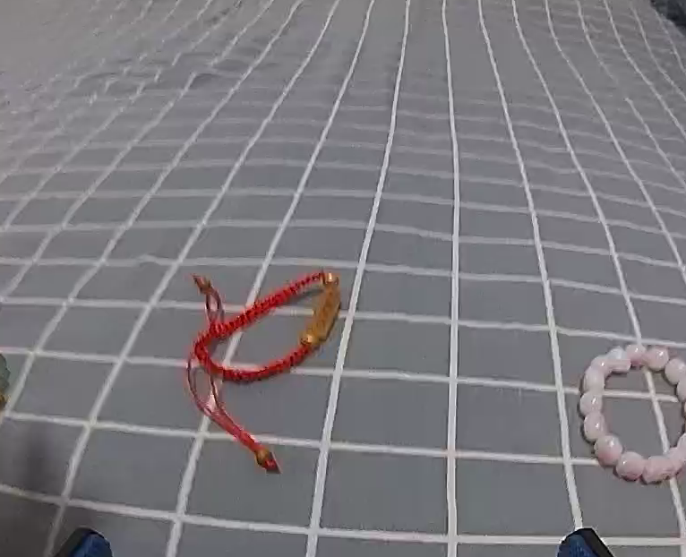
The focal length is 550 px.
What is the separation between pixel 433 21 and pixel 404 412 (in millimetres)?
593

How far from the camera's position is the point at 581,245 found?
31.8cm

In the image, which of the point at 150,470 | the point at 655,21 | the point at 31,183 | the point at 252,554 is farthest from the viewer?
the point at 655,21

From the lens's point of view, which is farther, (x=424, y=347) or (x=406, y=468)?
(x=424, y=347)

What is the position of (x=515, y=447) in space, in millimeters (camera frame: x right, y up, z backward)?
(70, -66, -208)

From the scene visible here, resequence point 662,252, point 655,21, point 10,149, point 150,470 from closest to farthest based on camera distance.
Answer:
point 150,470, point 662,252, point 10,149, point 655,21

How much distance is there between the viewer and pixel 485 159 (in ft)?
1.313

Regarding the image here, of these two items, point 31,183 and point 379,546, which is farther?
point 31,183

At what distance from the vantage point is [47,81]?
1.845ft

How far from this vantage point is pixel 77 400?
0.221 meters

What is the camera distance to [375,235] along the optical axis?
0.316 meters

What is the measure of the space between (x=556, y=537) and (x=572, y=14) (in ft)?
2.506

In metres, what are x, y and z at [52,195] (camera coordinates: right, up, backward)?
(-0.209, 0.068, -0.360)

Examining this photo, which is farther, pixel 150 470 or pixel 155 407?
pixel 155 407

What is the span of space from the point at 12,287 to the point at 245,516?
20.6 centimetres

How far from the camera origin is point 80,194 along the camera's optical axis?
1.178 feet

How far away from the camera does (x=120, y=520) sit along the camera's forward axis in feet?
0.590

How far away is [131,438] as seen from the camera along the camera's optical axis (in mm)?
207

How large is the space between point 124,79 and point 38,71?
0.175 metres

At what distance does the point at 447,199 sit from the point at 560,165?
11.9cm

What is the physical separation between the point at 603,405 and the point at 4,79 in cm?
74.1

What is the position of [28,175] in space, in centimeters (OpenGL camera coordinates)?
(-24.9, 9.4, -38.8)

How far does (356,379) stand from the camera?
0.233 metres
